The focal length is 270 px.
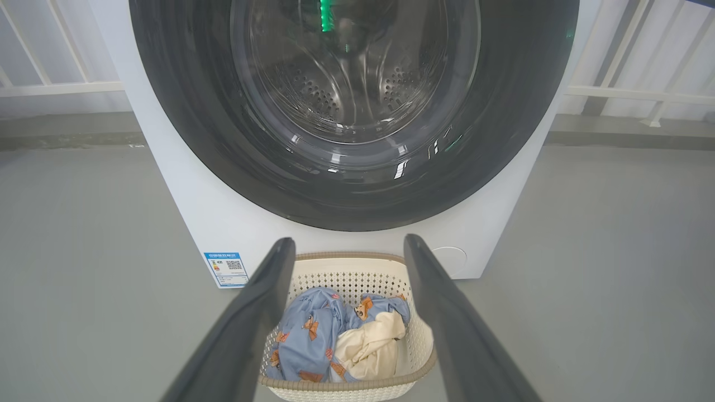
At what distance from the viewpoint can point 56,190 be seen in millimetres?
885

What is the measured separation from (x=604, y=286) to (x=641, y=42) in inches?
48.15

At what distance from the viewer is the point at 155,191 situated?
0.89m

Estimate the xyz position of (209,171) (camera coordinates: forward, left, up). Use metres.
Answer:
(0.409, 0.217, 0.034)

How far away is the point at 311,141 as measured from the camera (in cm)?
42.0

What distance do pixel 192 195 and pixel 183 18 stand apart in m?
0.26

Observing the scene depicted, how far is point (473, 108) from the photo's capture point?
0.35 meters

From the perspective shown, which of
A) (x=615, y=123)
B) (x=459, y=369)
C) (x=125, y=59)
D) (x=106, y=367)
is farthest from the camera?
(x=615, y=123)

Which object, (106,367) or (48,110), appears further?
(48,110)

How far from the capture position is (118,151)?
1.12 metres

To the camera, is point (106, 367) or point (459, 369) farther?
point (106, 367)

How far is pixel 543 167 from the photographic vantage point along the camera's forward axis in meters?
1.08

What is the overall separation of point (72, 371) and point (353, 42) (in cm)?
72.2

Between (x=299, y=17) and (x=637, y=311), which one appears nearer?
(x=299, y=17)

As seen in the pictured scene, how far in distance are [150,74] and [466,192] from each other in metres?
0.43

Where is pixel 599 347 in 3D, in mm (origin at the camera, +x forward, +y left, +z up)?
(503, -471, -295)

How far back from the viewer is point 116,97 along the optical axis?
3.838 ft

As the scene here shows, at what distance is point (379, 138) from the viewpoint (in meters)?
0.43

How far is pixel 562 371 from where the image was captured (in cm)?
47.1

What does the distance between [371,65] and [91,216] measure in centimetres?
92.6

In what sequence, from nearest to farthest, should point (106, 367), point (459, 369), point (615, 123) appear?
1. point (459, 369)
2. point (106, 367)
3. point (615, 123)

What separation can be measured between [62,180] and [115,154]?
204 millimetres

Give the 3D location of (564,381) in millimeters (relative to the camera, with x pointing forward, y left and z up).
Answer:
(457, -365, -326)
